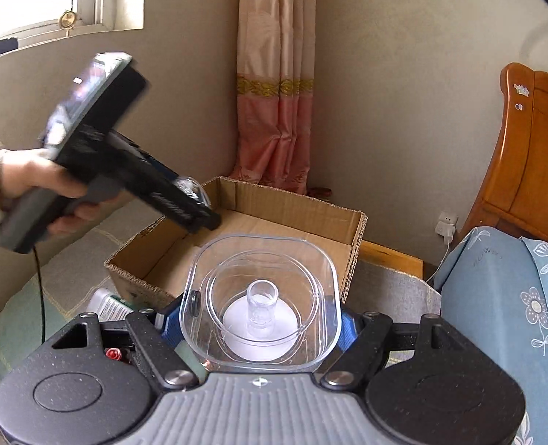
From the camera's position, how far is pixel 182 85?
607mm

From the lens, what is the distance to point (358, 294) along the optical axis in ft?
1.169

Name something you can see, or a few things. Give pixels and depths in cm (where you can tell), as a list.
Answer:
- box (305, 219): 43.0 cm
- pink curtain (277, 94): 73.2 cm
- clear square plastic container (260, 303)
- white bottle (109, 305): 23.5 cm

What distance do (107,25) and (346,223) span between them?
26.51 inches

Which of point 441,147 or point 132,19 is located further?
point 441,147

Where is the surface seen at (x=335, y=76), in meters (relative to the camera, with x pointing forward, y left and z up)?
(0.923, -0.242, 0.564)

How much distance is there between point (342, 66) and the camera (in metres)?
0.895

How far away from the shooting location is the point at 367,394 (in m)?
0.048

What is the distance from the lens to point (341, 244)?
0.421 metres

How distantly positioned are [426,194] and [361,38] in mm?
667

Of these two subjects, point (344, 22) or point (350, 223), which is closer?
point (350, 223)

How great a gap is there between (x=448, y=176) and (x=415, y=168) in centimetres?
14.6

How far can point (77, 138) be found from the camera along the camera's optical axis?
0.134 metres

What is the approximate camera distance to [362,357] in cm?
6.4

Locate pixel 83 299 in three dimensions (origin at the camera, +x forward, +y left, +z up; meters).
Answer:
(0.302, 0.266, -0.106)

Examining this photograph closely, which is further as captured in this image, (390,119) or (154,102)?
(390,119)

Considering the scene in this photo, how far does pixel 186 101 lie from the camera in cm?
64.6

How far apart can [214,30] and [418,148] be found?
0.823m
